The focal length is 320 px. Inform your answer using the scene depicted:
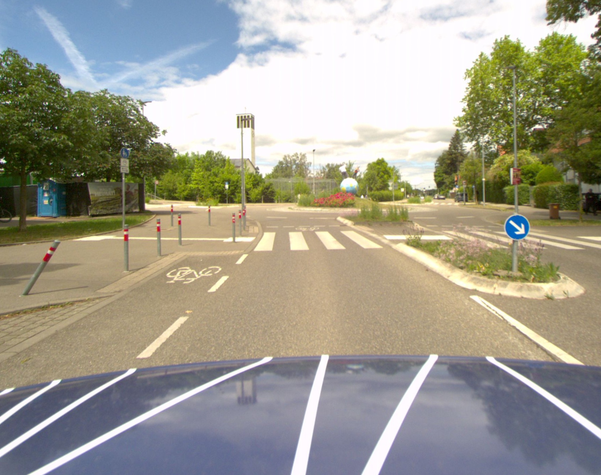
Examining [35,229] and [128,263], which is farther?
[35,229]

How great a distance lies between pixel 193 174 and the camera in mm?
53525

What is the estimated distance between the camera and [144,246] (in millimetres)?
10480

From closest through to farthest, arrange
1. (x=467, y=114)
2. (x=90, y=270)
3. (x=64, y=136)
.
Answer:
(x=90, y=270)
(x=64, y=136)
(x=467, y=114)

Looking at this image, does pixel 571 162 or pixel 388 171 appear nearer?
pixel 571 162

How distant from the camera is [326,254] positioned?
28.5 feet

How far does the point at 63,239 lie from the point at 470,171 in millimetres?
38948

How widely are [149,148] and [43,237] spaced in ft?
42.4

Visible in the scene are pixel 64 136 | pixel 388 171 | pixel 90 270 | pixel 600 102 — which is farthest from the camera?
pixel 388 171

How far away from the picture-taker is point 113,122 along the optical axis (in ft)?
60.7

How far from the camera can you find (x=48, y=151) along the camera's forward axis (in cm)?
1198

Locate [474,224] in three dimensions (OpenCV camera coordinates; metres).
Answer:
(9.17, -0.70, 16.20)

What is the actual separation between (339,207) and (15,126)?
21.2 metres

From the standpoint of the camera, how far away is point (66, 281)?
6781 mm

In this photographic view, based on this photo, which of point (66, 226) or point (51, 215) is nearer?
point (66, 226)

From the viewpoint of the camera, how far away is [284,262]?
794cm

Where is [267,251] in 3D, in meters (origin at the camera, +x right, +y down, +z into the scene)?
(-0.87, 0.36, 9.42)

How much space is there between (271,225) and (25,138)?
385 inches

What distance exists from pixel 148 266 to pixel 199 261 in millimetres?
1108

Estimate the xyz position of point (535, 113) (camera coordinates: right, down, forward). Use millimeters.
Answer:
(33307, -17327, 40854)

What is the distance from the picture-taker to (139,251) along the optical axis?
9.77 meters

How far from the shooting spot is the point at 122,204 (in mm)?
20866

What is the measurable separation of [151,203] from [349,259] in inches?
1485
